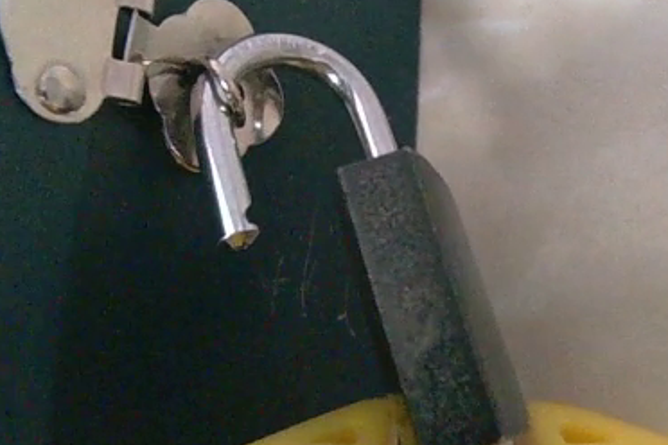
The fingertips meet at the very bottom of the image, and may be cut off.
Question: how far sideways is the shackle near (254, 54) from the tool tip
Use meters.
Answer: left 0.023 metres

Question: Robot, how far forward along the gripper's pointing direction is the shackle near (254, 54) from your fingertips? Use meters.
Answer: 0.018 metres

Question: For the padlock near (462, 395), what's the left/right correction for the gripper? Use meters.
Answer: right 0.002 metres

